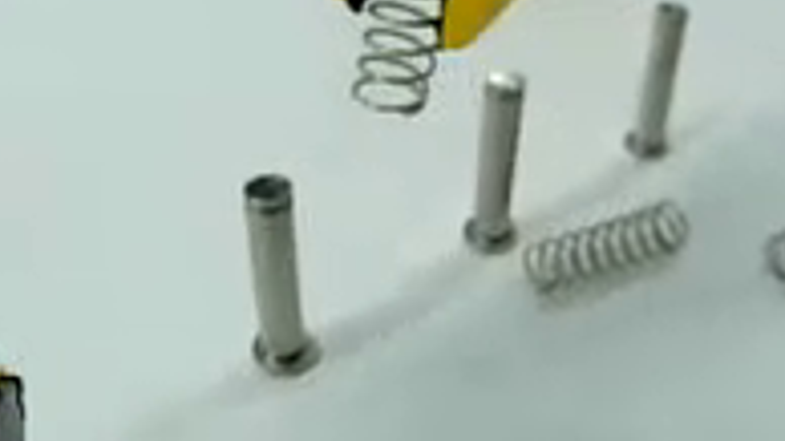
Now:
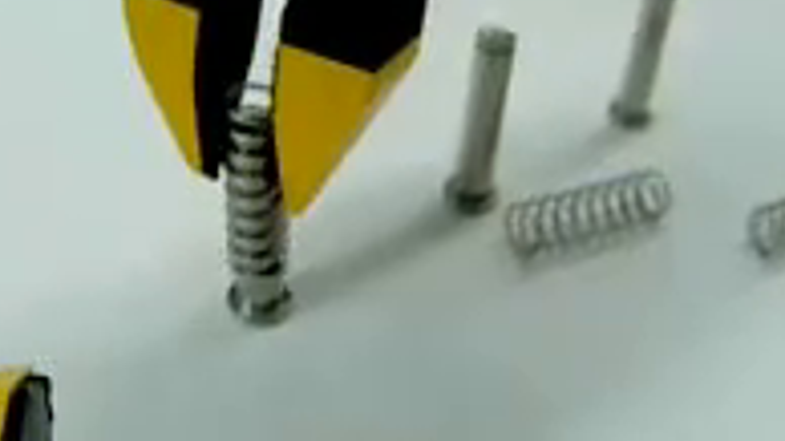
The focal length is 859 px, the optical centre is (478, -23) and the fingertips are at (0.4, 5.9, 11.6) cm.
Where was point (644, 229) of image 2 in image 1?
[662, 261]
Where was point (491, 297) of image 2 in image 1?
[512, 335]
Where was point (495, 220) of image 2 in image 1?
[514, 259]
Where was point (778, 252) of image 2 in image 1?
out of view
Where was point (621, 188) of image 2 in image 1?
[637, 221]
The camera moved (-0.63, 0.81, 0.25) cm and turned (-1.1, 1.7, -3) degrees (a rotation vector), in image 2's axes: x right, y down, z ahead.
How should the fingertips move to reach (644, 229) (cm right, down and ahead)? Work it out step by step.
In image 1: (662, 261)
Lens distortion: too large to triangulate
Depth ~ 26.3 cm
Right of the camera ~ 5.3 cm
Down from the camera ~ 8.1 cm
Offset = (right, down, depth) - fingertips = (5.3, 8.1, 26.3) - (0.4, 5.9, 11.6) = (4.9, 2.2, 14.7) cm
Would the fingertips close on that exact spot? no
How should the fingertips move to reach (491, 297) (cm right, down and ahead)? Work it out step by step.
In image 1: (512, 335)
Lens distortion: noticeable, but triangulation still works here
Without the rotation = (512, 335) rotated by (1.1, -1.7, 3) degrees = (468, 316)
Shift in x = 468 - 491 = -23 px
Pixels from centre = 468 - 478 = -10 px
Depth = (focal length * move right - pixels from centre * move ahead) / shift = (859 * (-0.63) - (-10) * 0.25) / (-23) = (-541.17 - (-2.5)) / (-23) = -538.67 / (-23) = 23.4 cm
Right of the camera ~ 0.4 cm
Down from the camera ~ 9.2 cm
Offset = (right, down, depth) - fingertips = (0.4, 9.2, 23.4) - (0.4, 5.9, 11.6) = (0.0, 3.3, 11.8) cm
Would the fingertips close on that exact spot? no
